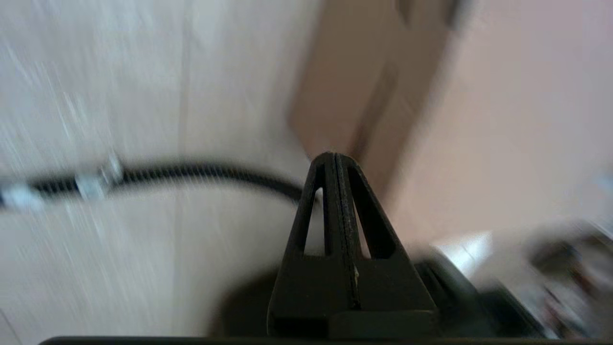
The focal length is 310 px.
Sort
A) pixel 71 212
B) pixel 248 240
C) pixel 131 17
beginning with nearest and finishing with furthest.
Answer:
1. pixel 131 17
2. pixel 71 212
3. pixel 248 240

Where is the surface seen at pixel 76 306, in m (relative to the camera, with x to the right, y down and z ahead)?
(-0.320, 0.183, 0.432)

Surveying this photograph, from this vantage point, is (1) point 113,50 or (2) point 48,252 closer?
(1) point 113,50

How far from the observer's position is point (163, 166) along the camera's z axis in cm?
35.4

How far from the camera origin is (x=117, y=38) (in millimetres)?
263

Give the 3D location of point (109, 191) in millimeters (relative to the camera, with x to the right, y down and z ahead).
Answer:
(-218, 16, 345)

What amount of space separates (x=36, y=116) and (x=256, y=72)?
0.669ft

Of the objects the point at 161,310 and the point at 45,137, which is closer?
the point at 45,137

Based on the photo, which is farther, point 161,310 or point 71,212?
point 161,310

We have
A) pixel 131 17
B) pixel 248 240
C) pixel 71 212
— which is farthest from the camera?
pixel 248 240

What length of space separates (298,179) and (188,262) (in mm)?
207

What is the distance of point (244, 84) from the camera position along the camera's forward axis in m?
0.34

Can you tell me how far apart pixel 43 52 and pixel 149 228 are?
224 mm

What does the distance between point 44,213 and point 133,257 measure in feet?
0.40

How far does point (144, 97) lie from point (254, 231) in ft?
0.83

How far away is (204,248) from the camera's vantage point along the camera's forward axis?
0.46 metres

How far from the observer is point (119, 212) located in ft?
1.21

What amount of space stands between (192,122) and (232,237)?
0.20 meters

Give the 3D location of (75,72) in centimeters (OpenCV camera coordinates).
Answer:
(-19.7, -9.0, 26.6)

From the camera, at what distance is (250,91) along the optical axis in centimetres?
34.3

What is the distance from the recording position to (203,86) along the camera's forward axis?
1.046 ft

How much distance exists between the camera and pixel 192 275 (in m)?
0.49

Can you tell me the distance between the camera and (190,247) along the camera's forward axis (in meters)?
0.45
